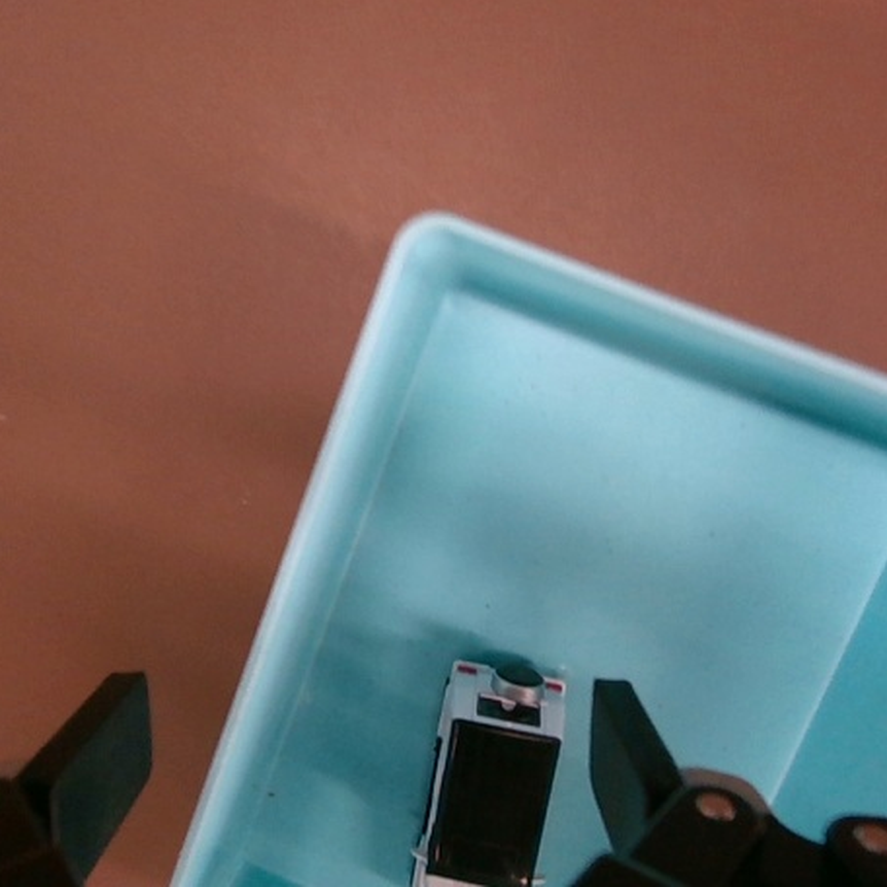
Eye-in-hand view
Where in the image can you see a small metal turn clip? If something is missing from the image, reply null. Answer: null
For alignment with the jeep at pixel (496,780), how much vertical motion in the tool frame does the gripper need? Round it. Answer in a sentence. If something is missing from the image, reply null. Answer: The gripper's vertical error to the jeep at pixel (496,780), expressed in its own frame, is 4 in down.
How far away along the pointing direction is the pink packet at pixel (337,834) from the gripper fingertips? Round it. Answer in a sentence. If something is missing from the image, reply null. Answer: null
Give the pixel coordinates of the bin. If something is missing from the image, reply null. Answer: (364,401)
